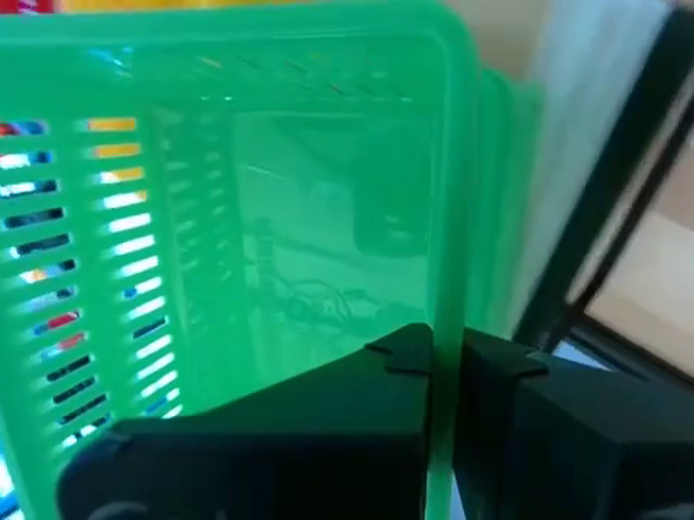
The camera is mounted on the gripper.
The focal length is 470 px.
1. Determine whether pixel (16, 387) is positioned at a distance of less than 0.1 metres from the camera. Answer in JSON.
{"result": false}
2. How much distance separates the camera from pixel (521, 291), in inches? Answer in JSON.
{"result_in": 7.3}
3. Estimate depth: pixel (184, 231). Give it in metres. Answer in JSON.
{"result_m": 0.207}
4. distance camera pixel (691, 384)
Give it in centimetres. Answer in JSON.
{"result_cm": 32.7}
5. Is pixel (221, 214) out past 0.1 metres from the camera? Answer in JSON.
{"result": true}
